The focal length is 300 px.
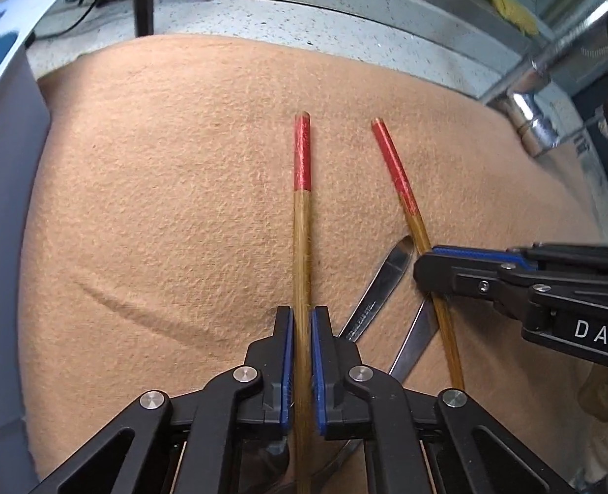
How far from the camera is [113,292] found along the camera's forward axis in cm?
10.3

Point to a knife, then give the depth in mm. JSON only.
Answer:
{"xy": [386, 279], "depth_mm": 142}

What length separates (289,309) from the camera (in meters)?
0.12

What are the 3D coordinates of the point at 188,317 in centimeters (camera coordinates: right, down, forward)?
(-4.5, 2.8, 11.1)

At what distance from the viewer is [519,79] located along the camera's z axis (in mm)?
201

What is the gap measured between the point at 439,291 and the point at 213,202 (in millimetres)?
111

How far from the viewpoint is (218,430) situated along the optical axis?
0.06m

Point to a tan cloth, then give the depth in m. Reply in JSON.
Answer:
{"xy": [151, 205], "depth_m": 0.116}

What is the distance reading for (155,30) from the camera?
0.19m

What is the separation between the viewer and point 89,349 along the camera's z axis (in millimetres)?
94

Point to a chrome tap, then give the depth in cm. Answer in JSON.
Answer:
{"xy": [525, 111], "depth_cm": 21.3}

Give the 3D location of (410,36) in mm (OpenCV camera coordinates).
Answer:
(132, -258, 290)

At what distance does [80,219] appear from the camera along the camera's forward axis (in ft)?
0.34

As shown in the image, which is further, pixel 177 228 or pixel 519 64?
pixel 519 64

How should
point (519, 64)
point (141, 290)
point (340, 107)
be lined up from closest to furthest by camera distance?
point (141, 290), point (340, 107), point (519, 64)

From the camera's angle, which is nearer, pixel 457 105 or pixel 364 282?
pixel 364 282

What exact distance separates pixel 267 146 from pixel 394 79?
0.365 feet

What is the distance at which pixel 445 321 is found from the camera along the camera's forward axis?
14.1 centimetres

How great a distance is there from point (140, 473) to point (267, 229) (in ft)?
0.34

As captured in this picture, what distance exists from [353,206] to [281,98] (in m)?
0.07
